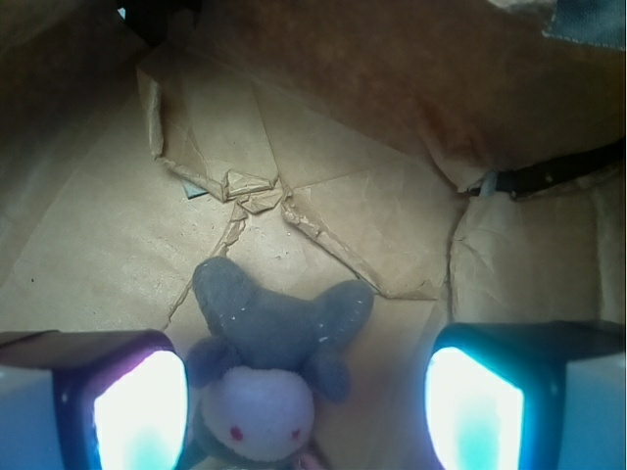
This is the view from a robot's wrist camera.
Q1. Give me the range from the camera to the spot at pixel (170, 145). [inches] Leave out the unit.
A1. 5.0

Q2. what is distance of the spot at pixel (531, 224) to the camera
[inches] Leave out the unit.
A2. 4.3

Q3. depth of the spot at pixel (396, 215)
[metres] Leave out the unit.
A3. 0.135

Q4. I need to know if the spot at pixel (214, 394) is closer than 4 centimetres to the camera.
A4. no

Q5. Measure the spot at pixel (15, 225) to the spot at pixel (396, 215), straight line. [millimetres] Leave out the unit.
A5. 148

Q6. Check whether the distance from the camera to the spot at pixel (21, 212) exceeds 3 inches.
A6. yes

